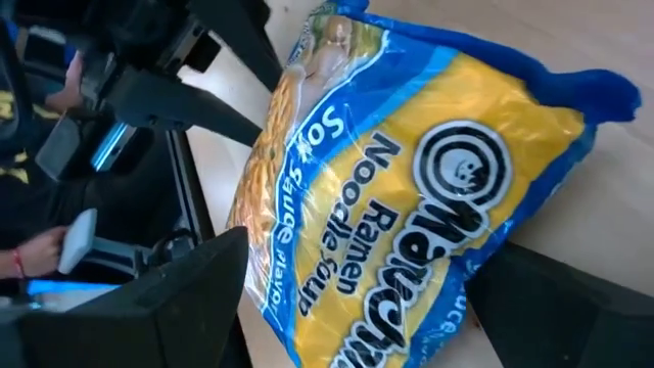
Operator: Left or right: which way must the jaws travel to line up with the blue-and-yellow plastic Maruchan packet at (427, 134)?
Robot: right
